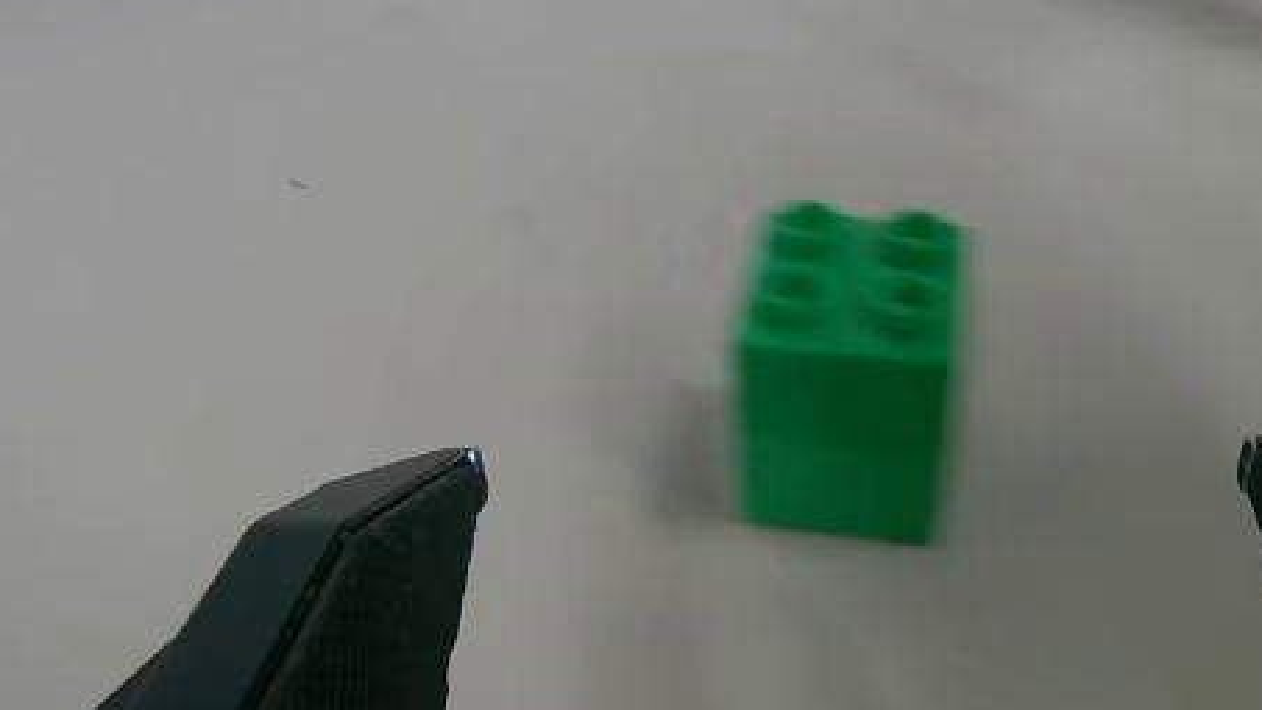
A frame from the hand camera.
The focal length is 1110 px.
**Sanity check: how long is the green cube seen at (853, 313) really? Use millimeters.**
I make the green cube seen at (853, 313) about 47 millimeters.

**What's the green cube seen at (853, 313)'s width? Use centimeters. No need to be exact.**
3 centimeters

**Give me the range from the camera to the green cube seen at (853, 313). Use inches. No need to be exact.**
I'd estimate 6 inches.

